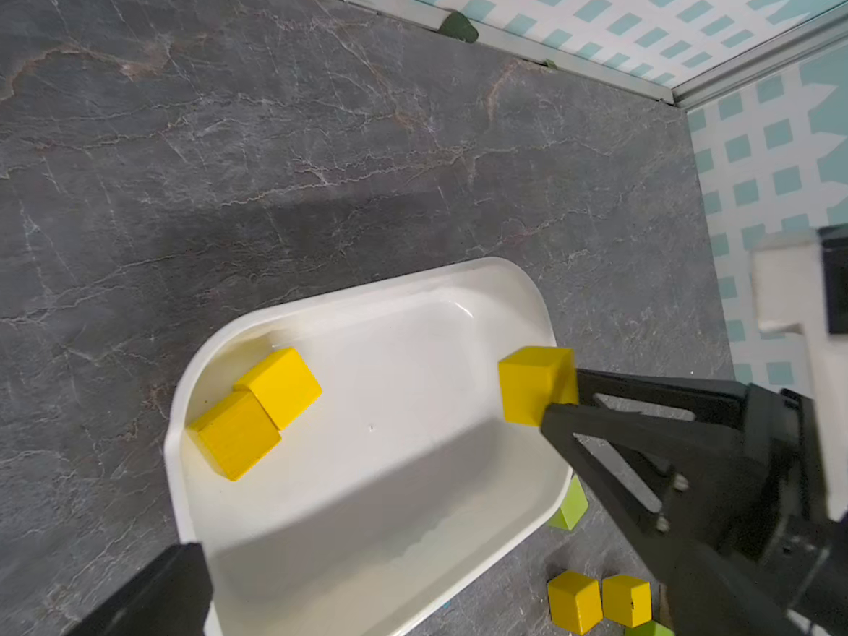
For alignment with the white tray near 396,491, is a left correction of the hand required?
yes
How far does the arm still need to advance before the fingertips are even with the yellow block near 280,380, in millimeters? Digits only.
146
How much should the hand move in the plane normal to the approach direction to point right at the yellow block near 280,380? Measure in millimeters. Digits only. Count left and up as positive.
(80, -61)
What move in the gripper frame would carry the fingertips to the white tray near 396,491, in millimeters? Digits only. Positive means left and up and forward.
(24, -161, 169)
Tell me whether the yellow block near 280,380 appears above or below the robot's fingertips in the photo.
above
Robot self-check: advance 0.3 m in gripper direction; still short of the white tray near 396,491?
no
